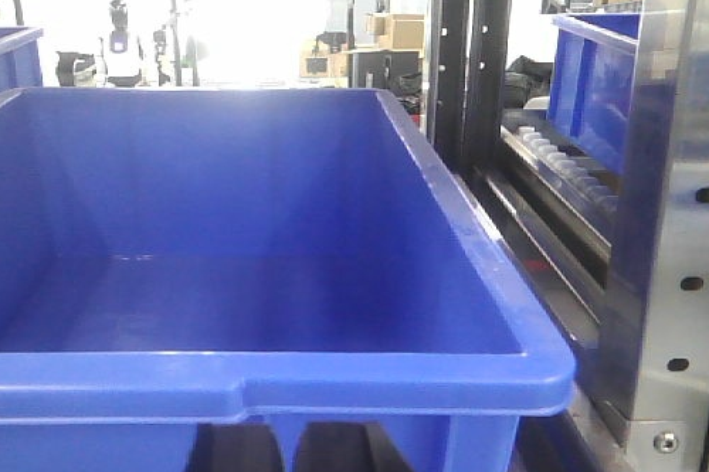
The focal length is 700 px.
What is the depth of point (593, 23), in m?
1.019
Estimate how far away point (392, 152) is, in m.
0.535
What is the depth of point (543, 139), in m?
1.054
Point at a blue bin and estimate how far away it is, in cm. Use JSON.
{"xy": [596, 44], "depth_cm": 92.7}
